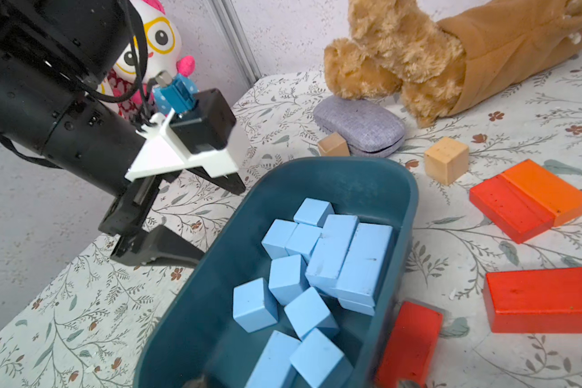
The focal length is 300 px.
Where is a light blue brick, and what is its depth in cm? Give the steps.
Location: (267, 387)
Opposite edges: (253, 369), (289, 387)
Size in pixels = √((289 - 253)² + (387 - 369)²) = 40 px
True size ≈ 2.9 cm
Distance = focal length × true size / size in pixels = 300 × 2.9 / 40 = 21.8 cm
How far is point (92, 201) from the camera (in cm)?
55.8
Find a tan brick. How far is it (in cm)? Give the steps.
Location: (447, 157)
Opposite edges: (434, 144), (459, 176)
Size in pixels = √((459 - 434)² + (176 - 144)²) = 41 px
True size ≈ 3.9 cm
Distance = focal length × true size / size in pixels = 300 × 3.9 / 41 = 28.5 cm
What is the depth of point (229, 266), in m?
0.28
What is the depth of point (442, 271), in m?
0.25
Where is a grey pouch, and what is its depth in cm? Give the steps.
Location: (372, 130)
Opposite edges: (346, 140), (376, 104)
Size in pixels = √((376 - 346)² + (140 - 104)²) = 47 px
True size ≈ 5.8 cm
Distance = focal length × true size / size in pixels = 300 × 5.8 / 47 = 37.0 cm
